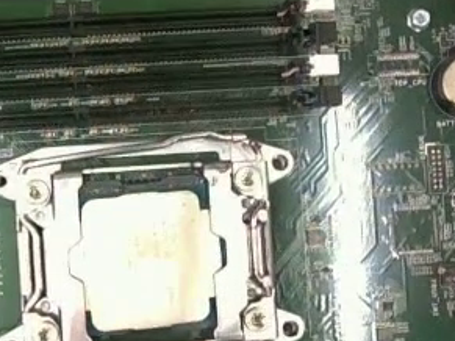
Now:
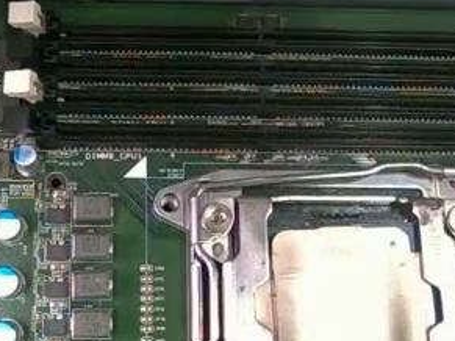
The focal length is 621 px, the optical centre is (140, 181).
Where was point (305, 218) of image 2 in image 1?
[115, 185]
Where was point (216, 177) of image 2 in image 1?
[38, 155]
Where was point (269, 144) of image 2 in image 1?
[86, 121]
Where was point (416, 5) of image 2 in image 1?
out of view
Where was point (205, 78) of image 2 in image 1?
[26, 66]
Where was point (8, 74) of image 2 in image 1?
out of view
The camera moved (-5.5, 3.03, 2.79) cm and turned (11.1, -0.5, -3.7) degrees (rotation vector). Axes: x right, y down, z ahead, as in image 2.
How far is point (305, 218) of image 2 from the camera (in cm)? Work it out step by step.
In image 1: (115, 185)
Lens distortion: small
With the camera's turn undone = (115, 185) rotated by (-11.1, 0.5, 3.7) degrees = (116, 305)
Parallax in x = 116 - 305 = -189 px
Pixels from centre = 116 - 140 = -24 px
Depth = (focal length × move right - pixels from centre × move ahead) / parallax = (621 × (-5.5) - (-24) × 2.79) / (-189) = (-3415.5 - (-66.96)) / (-189) = -3348.54 / (-189) = 17.7 cm
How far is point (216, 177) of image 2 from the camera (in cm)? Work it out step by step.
In image 1: (38, 155)
Lens distortion: small
With the camera's turn undone = (38, 155) rotated by (-11.1, 0.5, 3.7) degrees = (41, 269)
Parallax in x = 41 - 216 = -175 px
Pixels from centre = 41 - 140 = -99 px
Depth = (focal length × move right - pixels from centre × move ahead) / parallax = (621 × (-5.5) - (-99) × 2.79) / (-175) = (-3415.5 - (-276.21)) / (-175) = -3139.29 / (-175) = 17.9 cm
